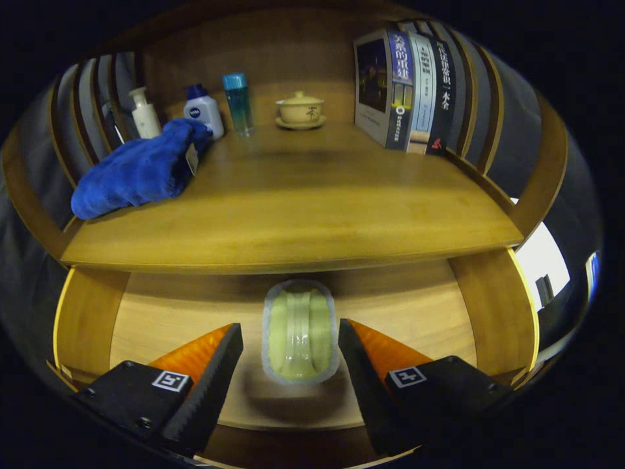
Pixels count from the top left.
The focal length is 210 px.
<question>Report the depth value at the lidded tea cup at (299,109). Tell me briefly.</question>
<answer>In camera coordinates, the lidded tea cup at (299,109) has a depth of 28.2 centimeters.</answer>
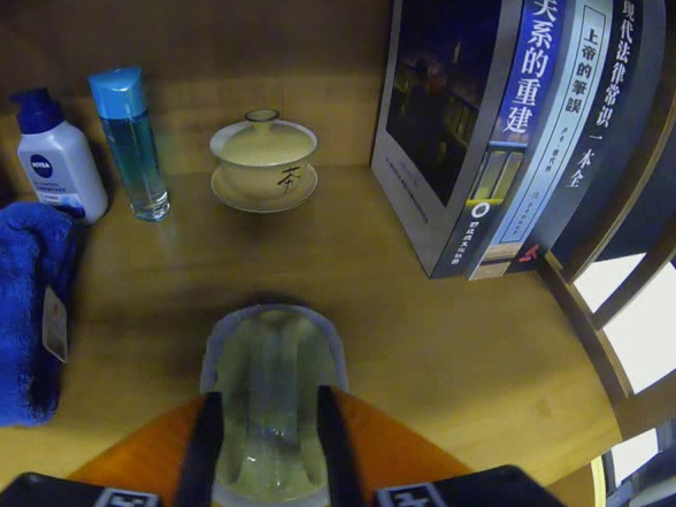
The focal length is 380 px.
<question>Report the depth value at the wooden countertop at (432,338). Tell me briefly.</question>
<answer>In camera coordinates, the wooden countertop at (432,338) has a depth of 23.3 centimeters.</answer>
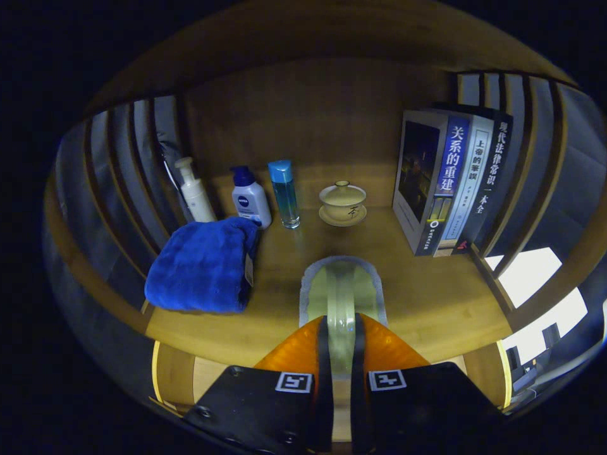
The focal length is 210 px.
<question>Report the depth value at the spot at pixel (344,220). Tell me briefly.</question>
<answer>In camera coordinates, the spot at pixel (344,220) has a depth of 36.5 centimeters.</answer>
